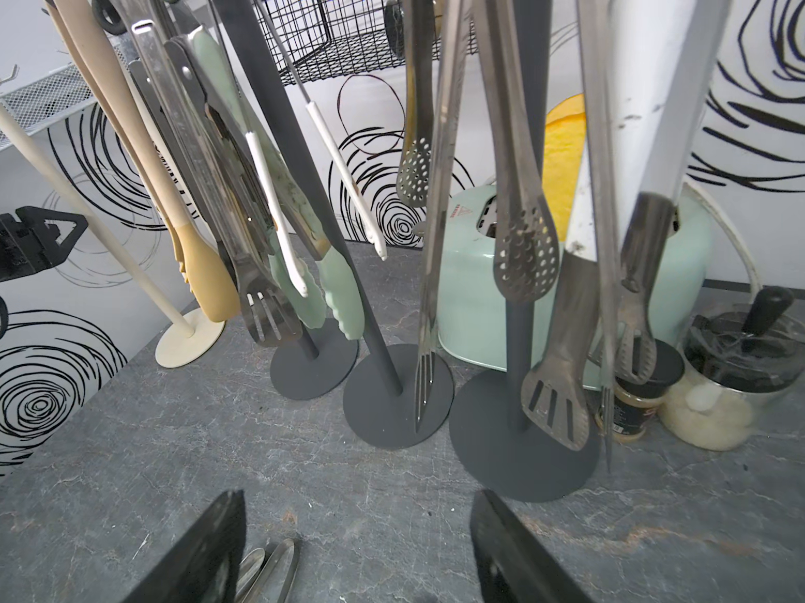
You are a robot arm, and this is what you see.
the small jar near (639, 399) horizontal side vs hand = right
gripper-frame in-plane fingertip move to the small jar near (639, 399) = right: 222 mm, down: 96 mm
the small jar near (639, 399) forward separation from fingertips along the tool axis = 156 mm
